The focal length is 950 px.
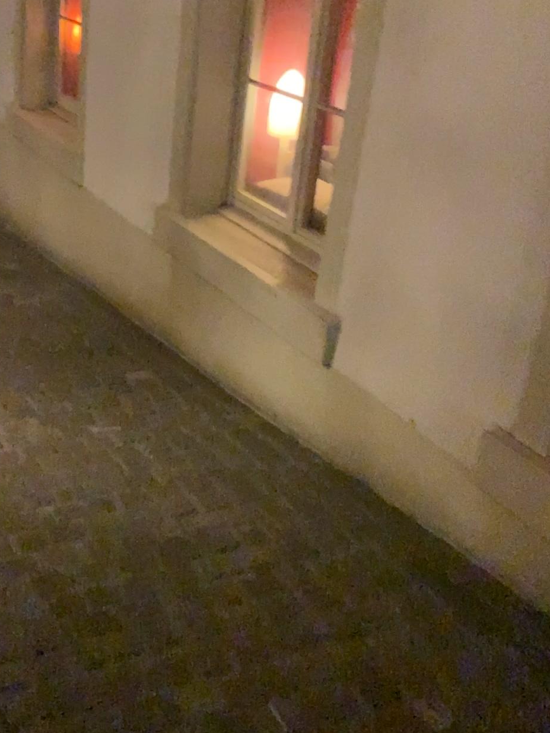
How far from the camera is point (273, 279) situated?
310 centimetres

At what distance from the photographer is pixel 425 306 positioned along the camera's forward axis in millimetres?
2514

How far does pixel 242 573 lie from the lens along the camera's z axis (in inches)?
91.4

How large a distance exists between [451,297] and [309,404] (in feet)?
2.46

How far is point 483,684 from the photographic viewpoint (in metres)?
1.96

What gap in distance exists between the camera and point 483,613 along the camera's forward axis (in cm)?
220

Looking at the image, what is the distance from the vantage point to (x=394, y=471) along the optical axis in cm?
268

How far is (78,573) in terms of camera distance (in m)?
2.29

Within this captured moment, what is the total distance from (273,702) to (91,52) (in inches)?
135

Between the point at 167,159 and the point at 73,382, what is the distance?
99 cm

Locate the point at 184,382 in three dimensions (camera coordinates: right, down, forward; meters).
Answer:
(-0.34, 0.06, 3.55)

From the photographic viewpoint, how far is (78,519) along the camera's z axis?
2.53 m

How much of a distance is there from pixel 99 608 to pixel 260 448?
98cm

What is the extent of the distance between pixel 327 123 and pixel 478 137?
3.47 feet

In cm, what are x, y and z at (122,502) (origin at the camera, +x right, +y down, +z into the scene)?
(-43, 38, 264)

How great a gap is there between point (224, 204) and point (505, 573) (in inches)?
79.6

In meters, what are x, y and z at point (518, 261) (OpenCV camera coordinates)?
(0.56, -0.24, 2.21)

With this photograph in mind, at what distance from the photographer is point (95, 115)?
175 inches
